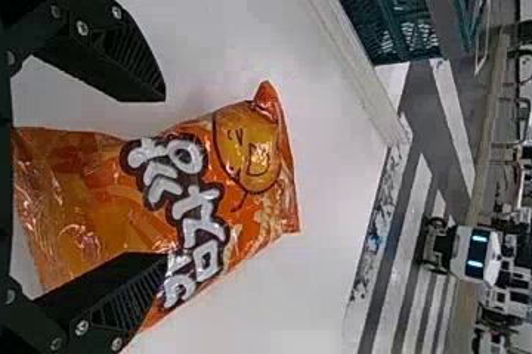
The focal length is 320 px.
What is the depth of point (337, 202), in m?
0.522
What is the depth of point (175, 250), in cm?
22.2
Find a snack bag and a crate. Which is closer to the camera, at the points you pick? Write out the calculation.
Snack bag: pixel (183, 193), depth ≈ 22.0 cm
Crate: pixel (392, 24), depth ≈ 44.8 cm
Depths: 22.0 < 44.8
Closer: snack bag
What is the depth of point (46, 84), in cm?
21.2
